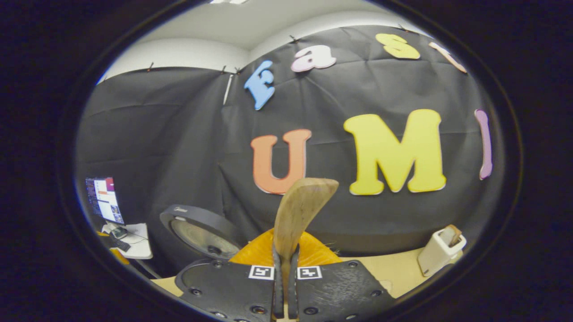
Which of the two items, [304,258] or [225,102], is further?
[225,102]

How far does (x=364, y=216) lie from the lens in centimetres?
44.9

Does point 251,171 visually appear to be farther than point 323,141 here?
Yes

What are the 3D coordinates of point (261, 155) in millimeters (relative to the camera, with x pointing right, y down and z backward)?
(-111, -111, -732)

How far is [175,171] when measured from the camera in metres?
0.769

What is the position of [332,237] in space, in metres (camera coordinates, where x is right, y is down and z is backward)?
(0.201, 0.292, -0.529)

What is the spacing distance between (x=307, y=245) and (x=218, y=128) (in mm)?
1090

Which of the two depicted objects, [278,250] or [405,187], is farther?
[405,187]

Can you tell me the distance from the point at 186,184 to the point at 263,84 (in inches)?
34.02

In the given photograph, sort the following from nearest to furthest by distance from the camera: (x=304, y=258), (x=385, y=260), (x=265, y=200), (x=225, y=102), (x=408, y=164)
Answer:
(x=304, y=258)
(x=408, y=164)
(x=385, y=260)
(x=265, y=200)
(x=225, y=102)

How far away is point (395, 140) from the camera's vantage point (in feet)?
1.193

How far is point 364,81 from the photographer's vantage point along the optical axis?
394 mm

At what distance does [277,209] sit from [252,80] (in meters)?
0.936

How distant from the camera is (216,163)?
95.2 centimetres

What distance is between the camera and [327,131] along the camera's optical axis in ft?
1.737

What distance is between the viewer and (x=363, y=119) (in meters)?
0.424

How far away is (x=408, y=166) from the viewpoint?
0.345m

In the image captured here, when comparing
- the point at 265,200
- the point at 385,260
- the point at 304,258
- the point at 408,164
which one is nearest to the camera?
the point at 304,258

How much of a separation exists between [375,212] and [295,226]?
1.535 feet

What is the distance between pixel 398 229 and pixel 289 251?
50.8 centimetres

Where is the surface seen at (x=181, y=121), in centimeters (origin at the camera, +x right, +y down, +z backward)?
(-72.9, -42.9, -79.4)

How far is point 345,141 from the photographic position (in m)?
0.487

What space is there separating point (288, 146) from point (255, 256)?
59.6cm
